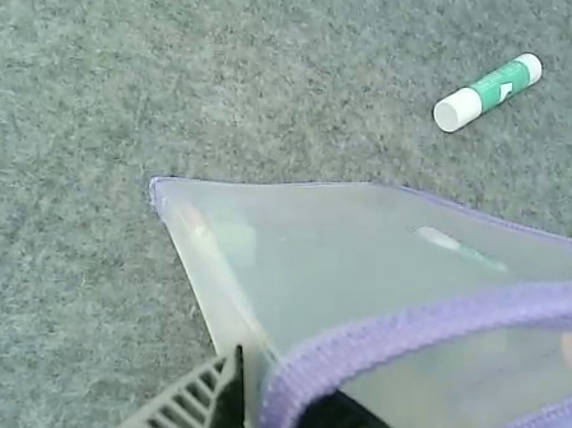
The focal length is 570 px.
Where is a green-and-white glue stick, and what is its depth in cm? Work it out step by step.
Pixel: (489, 92)
Opposite edges: (480, 80), (496, 106)
Span in pixels = √((496 - 480)² + (106 - 80)²) = 31 px
True span ≈ 2.0 cm
Distance = focal length · true span / span in pixels = 570 · 2.0 / 31 = 36.8 cm
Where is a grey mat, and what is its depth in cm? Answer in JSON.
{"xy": [40, 154], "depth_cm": 27.9}
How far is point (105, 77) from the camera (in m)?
0.298
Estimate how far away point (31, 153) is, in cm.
27.8
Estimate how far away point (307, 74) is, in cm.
34.2
